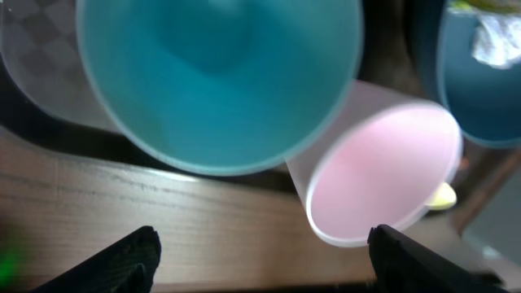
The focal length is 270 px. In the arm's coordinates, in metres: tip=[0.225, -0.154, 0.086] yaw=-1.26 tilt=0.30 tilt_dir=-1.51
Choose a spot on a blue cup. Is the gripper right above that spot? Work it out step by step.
Blue cup: at (221, 74)
Where the gripper would land: (219, 125)
Gap right in the image: about 0.001 m
Gap up in the image: about 0.037 m
Image right, in the arm's axes = (cos(yaw), sin(yaw)) = (cos(-1.26), sin(-1.26)) = (0.306, -0.952)
Image up, in the arm's axes = (-sin(yaw), cos(yaw)) = (0.952, 0.306)
Move = gap right * image right + gap up * image up = 0.001 * (0.306, -0.952) + 0.037 * (0.952, 0.306) = (0.036, 0.010) m
New position = tip + move = (0.225, -0.154) + (0.036, 0.010) = (0.261, -0.144) m
Distance to move = sqrt(0.036^2 + 0.010^2) = 0.037 m
Lined up (within 0.02 m)? 0.037 >= 0.02, so no
